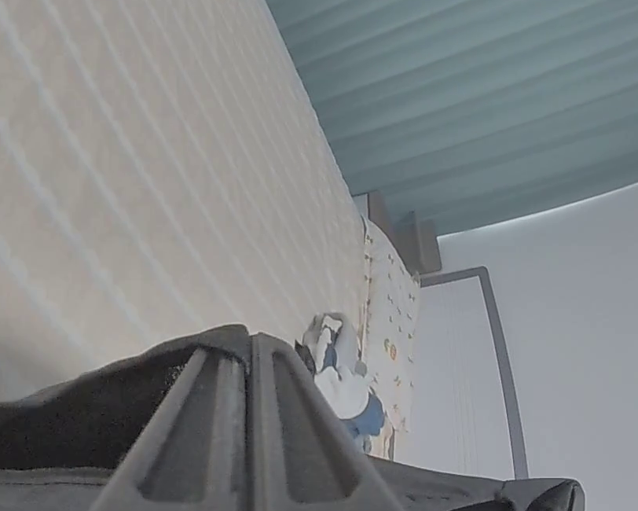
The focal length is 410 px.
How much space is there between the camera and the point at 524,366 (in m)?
1.50

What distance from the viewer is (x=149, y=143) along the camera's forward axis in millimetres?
531

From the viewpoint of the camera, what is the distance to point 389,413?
144.2 centimetres

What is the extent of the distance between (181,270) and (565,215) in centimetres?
196.3

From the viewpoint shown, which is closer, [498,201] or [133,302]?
[133,302]

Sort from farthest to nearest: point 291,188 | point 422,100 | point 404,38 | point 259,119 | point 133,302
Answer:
point 422,100 → point 404,38 → point 291,188 → point 259,119 → point 133,302

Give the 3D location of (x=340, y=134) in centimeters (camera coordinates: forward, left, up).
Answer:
(184.6, -10.9, 54.9)

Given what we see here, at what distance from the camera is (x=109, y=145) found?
45.3 centimetres

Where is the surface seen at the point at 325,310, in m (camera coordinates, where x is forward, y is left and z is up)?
(1.114, -0.019, -0.147)

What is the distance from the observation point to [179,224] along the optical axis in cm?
57.8

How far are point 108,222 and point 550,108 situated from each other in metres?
1.86

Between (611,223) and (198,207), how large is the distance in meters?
1.93

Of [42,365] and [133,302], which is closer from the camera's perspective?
[42,365]

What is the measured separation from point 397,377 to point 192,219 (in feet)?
3.35

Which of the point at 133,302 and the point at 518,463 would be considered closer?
the point at 133,302

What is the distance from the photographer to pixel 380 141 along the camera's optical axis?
1850mm

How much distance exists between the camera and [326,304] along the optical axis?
1123 mm

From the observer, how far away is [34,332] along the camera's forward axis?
0.34 m

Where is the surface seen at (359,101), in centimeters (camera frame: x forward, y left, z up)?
(172.0, -19.3, 66.2)

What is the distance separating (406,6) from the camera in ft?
4.64

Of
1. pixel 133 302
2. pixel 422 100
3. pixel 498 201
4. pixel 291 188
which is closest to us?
pixel 133 302

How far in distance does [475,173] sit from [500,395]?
1.00m

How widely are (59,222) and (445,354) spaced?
153.9 cm
